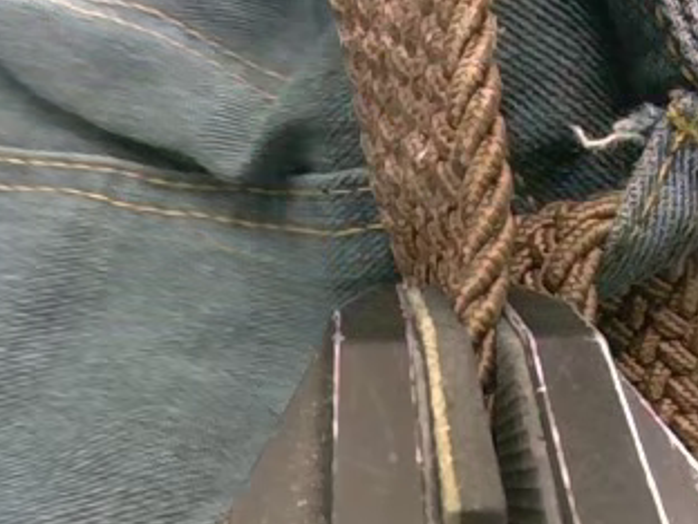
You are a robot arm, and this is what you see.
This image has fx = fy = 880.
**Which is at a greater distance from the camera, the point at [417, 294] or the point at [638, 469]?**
point at [417, 294]

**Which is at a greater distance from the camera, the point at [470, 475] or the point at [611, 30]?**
point at [611, 30]

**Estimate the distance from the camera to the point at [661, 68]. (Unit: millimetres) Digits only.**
102

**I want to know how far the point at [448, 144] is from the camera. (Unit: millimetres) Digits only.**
86

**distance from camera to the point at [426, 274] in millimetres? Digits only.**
89

